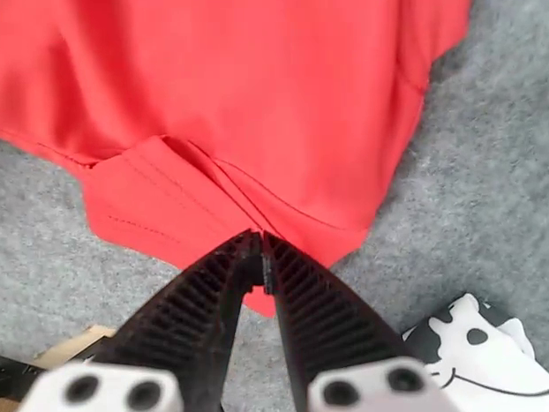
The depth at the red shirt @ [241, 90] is 16 cm.
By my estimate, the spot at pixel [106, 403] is 7 cm from the camera.
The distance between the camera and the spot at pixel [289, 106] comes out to 16 cm.
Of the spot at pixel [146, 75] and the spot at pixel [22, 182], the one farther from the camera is the spot at pixel [22, 182].
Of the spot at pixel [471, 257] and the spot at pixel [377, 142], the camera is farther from the spot at pixel [471, 257].
